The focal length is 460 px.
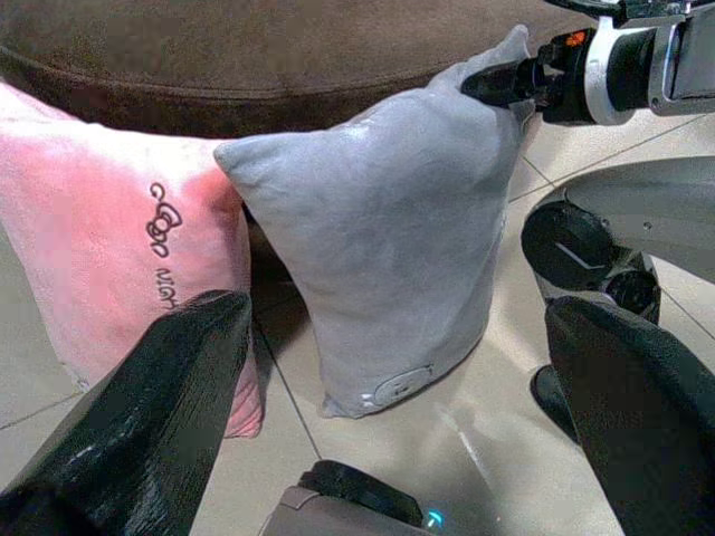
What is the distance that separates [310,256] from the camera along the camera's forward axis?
1.194 feet

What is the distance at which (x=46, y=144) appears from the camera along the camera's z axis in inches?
13.80

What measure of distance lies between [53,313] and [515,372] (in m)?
0.572

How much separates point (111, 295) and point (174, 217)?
107 millimetres

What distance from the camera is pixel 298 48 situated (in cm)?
37.3

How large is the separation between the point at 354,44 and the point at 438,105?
10.6cm

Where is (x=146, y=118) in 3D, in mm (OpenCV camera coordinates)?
(-193, -134, 405)

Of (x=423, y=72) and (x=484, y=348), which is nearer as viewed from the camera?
(x=423, y=72)

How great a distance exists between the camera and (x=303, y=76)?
0.377 meters

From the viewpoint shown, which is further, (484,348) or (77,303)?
(484,348)

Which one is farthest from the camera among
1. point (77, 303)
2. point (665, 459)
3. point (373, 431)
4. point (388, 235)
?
point (373, 431)

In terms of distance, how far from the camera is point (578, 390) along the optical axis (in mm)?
90

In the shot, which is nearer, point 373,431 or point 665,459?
point 665,459

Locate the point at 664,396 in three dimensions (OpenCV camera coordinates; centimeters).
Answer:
(4.4, 1.9, 6.6)

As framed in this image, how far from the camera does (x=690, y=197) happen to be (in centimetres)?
30.5

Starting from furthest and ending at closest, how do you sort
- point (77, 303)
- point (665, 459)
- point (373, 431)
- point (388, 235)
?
1. point (373, 431)
2. point (77, 303)
3. point (388, 235)
4. point (665, 459)

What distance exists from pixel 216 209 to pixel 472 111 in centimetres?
20.5

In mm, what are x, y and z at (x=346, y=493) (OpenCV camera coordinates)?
(-9, 125, 253)

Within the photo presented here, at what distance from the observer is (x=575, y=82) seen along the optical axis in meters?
0.305

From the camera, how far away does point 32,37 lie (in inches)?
15.69

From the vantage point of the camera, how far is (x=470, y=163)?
347 millimetres

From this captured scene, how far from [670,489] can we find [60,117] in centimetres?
45.0

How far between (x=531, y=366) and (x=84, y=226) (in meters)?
0.580
